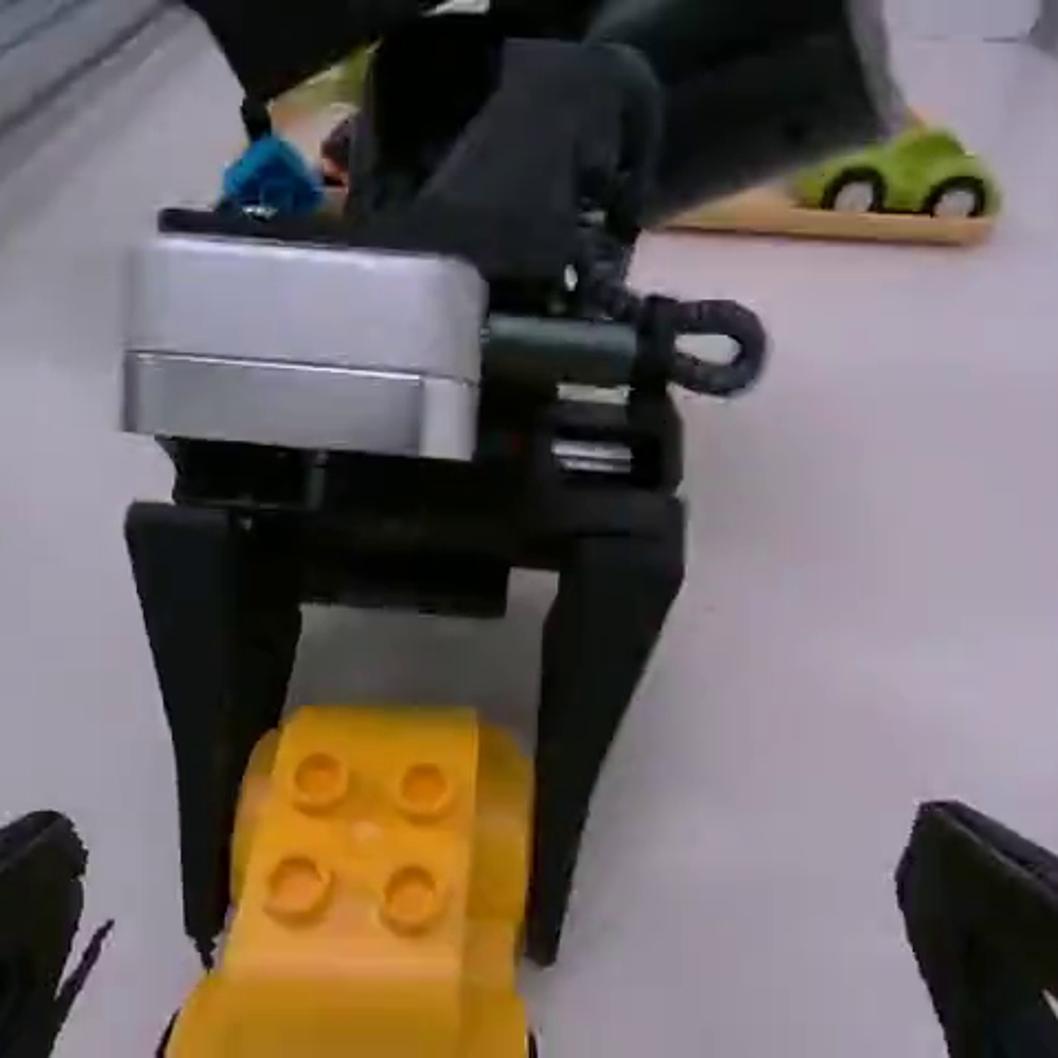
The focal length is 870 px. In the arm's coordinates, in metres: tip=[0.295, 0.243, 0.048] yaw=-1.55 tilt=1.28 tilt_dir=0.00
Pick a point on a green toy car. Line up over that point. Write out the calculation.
Green toy car: at (898, 179)
Going straight down, the gripper lands at: (478, 1011)
Error right in the image: about 0.197 m
Error up in the image: about 0.372 m
Image right, in the arm's axes = (cos(yaw), sin(yaw)) = (cos(-1.55), sin(-1.55)) = (0.021, -1.000)
Image up, in the arm's axes = (-sin(yaw), cos(yaw)) = (1.000, 0.021)
Move = error right * image right + error up * image up = 0.197 * (0.021, -1.000) + 0.372 * (1.000, 0.021) = (0.376, -0.189) m
New position = tip + move = (0.295, 0.243) + (0.376, -0.189) = (0.671, 0.054) m
Distance to move = sqrt(0.376^2 + (-0.189)^2) = 0.421 m
Lined up to begin with (within 0.02 m)? 0.421 >= 0.02, so no
